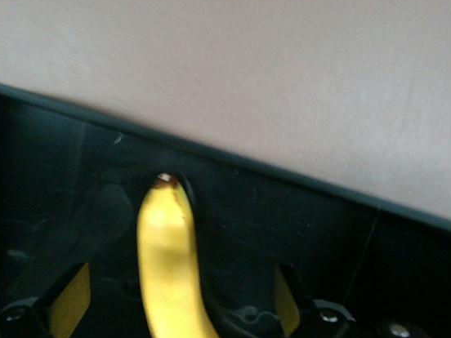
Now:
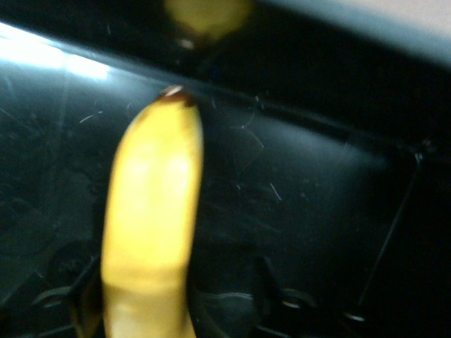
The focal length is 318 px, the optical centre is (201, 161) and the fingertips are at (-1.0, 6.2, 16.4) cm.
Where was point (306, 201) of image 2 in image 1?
[301, 236]
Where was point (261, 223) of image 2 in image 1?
[269, 252]
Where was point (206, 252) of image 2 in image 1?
[230, 273]
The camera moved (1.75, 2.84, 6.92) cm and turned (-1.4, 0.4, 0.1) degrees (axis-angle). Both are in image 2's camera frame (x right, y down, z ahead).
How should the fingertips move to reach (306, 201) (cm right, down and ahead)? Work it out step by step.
Match in image 1: (301, 236)
Lens distortion: small
Without the rotation = (301, 236) rotated by (1.4, -0.4, -0.1) degrees = (298, 228)
Disparity in y = 228 - 201 = 27 px
Pixels from centre = 228 - 161 = 67 px
Depth = (focal length * move down - pixels from centre * move ahead) / disparity = (318 * 2.84 - 67 * 6.92) / 27 = (903.12 - 463.64) / 27 = 439.48 / 27 = 16.3 cm
Right of the camera = (x - centre x) * depth / focal length = (306 - 201) * 16.3 / 318 = 5.4 cm
Down from the camera = (y - centre y) * depth / focal length = (201 - 161) * 16.3 / 318 = 2.1 cm
From the fingertips = (right, down, depth) - fingertips = (5.4, 2.1, 16.3) - (-1.0, 6.2, 16.4) = (6.4, -4.1, -0.1) cm
Between the fingers? no
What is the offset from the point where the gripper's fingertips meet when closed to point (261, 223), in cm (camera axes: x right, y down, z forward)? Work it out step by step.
Match in image 1: (269, 252)
Lens distortion: small
Without the rotation = (269, 252) rotated by (1.4, -0.4, -0.1) degrees = (266, 243)
Disparity in y = 243 - 223 = 20 px
Pixels from centre = 243 - 161 = 82 px
Depth = (focal length * move down - pixels from centre * move ahead) / disparity = (318 * 2.84 - 82 * 6.92) / 20 = (903.12 - 567.44) / 20 = 335.68 / 20 = 16.8 cm
Right of the camera = (x - centre x) * depth / focal length = (261 - 201) * 16.8 / 318 = 3.2 cm
Down from the camera = (y - centre y) * depth / focal length = (223 - 161) * 16.8 / 318 = 3.3 cm
From the fingertips = (right, down, depth) - fingertips = (3.2, 3.3, 16.8) - (-1.0, 6.2, 16.4) = (4.2, -2.9, 0.4) cm
Between the fingers? no
